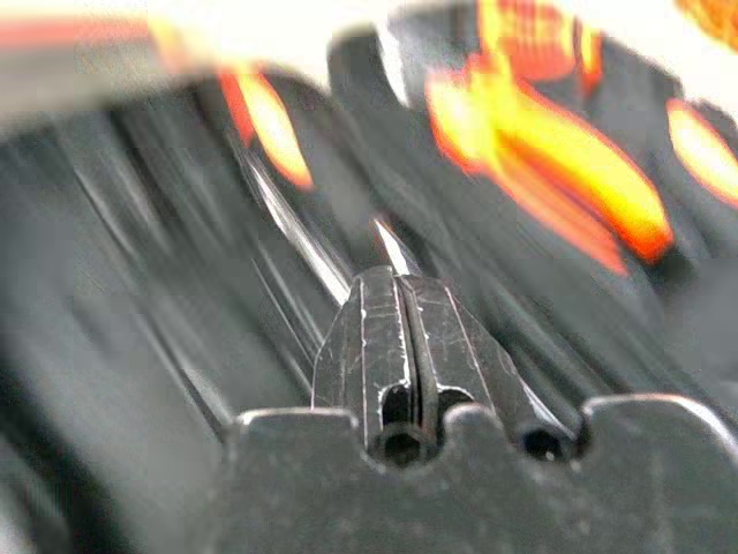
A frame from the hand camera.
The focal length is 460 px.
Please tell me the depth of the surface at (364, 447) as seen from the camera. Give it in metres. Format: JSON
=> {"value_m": 0.067}
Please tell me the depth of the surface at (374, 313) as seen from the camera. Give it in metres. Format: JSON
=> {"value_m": 0.076}
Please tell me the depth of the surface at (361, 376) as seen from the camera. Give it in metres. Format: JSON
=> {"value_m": 0.066}
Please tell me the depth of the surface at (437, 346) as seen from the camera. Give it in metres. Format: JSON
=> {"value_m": 0.070}
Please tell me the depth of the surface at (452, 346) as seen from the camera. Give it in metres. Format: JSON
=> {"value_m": 0.071}
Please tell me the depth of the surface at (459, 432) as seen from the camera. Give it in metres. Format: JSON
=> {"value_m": 0.068}
